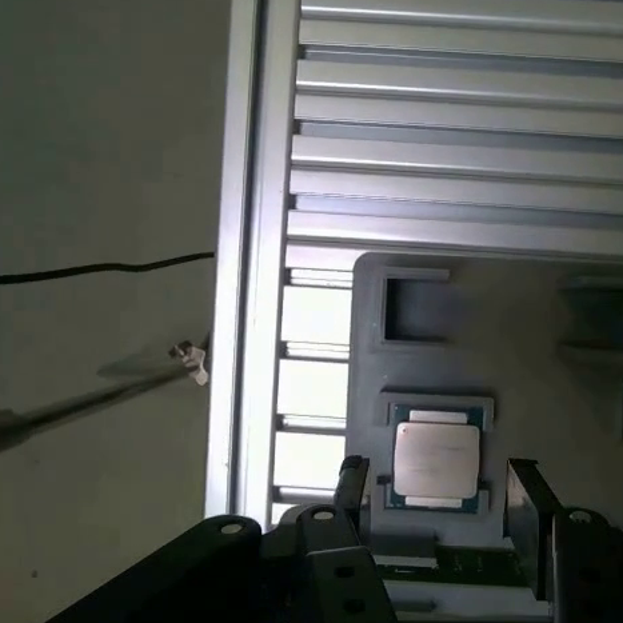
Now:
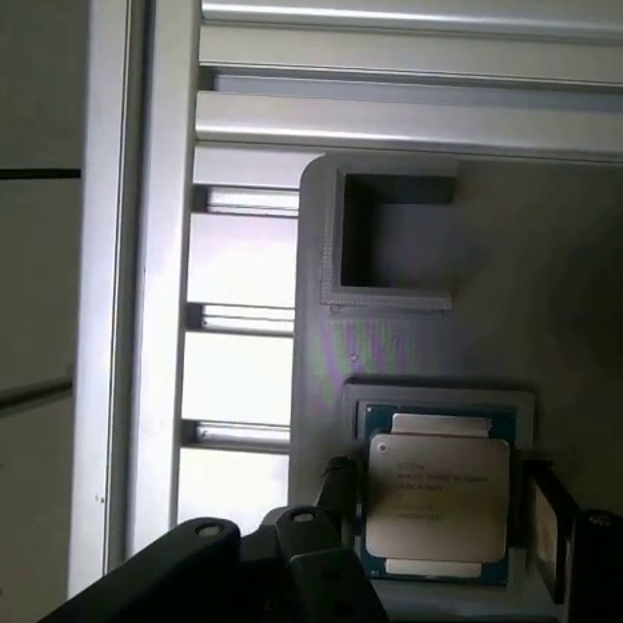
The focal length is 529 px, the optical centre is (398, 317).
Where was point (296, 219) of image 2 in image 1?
[350, 290]
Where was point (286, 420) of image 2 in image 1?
[343, 415]
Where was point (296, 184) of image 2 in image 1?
[350, 268]
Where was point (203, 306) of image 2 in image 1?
[288, 342]
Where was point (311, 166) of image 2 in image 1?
[360, 259]
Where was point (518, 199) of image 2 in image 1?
[486, 280]
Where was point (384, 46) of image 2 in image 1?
[405, 182]
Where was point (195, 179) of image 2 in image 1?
[286, 264]
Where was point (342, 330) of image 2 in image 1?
[379, 360]
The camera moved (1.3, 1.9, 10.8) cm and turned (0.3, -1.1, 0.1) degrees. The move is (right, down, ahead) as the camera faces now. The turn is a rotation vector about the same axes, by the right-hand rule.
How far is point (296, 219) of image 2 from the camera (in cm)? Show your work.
Match in image 1: (350, 290)
Lens distortion: small
With the camera's turn undone = (350, 290) rotated by (-0.3, 1.1, -0.1) degrees = (360, 293)
Shift in y = 293 - 219 = 74 px
Pixels from centre = 293 - 317 = -24 px
Depth = (focal length × move down - pixels from centre × move ahead) / shift = (529 × 1.9 - (-24) × 10.8) / 74 = (1005.1 - (-259.2)) / 74 = 1264.3 / 74 = 17.1 cm
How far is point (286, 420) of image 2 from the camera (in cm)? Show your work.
Match in image 1: (343, 415)
Lens distortion: small
With the camera's turn undone = (343, 415) rotated by (-0.3, 1.1, -0.1) degrees = (353, 418)
Shift in x = 353 - 286 = 67 px
Pixels from centre = 353 - 398 = -45 px
Depth = (focal length × move right - pixels from centre × move ahead) / shift = (529 × 1.3 - (-45) × 10.8) / 67 = (687.7 - (-486)) / 67 = 1173.7 / 67 = 17.5 cm
